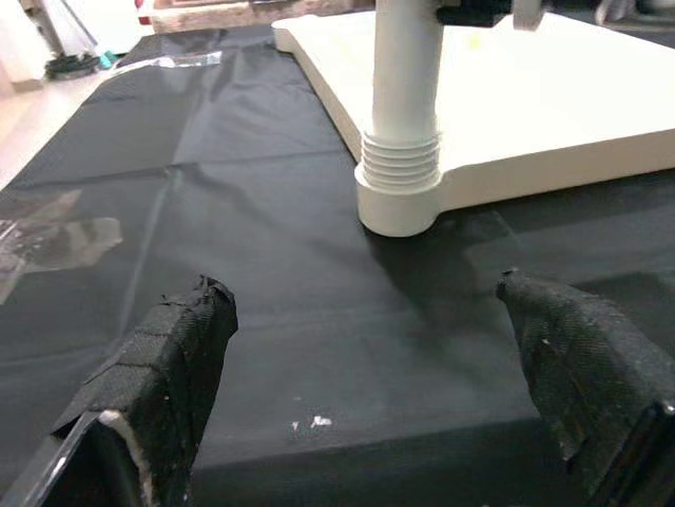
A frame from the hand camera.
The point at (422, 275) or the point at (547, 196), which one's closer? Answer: The point at (422, 275)
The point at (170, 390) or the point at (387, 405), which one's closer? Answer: The point at (170, 390)
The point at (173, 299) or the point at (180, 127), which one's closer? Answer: The point at (173, 299)
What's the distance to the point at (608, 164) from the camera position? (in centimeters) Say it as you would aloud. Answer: Twenty-eight centimetres
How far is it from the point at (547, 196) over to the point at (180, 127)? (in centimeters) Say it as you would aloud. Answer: Thirty-five centimetres
